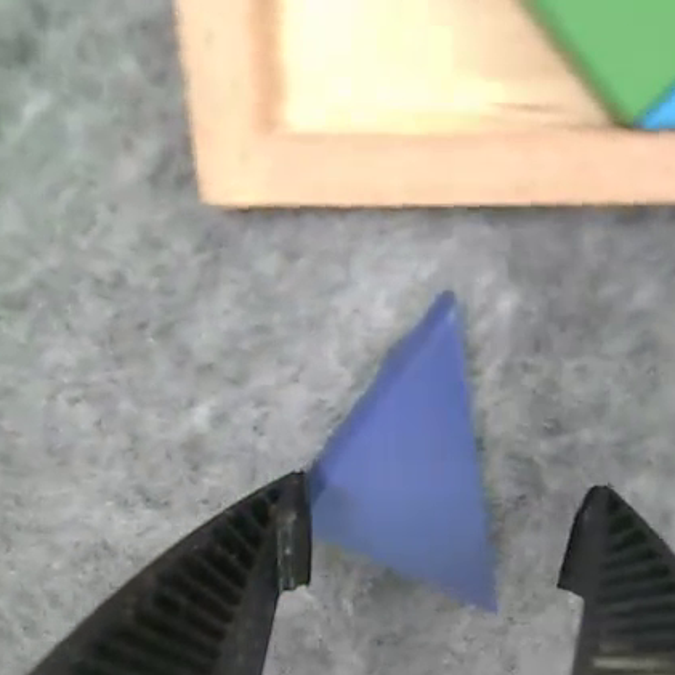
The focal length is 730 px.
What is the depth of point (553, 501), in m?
0.14
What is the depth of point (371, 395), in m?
0.12
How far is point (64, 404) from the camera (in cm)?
12.6
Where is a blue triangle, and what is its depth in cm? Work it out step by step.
Location: (395, 481)
Endpoints: (310, 472), (475, 449)
Apparent size = √((475 - 310)² + (472 - 449)²) = 167 px
Actual size ≈ 2.9 cm
Depth = focal length · actual size / apparent size = 730 · 2.9 / 167 = 12.7 cm
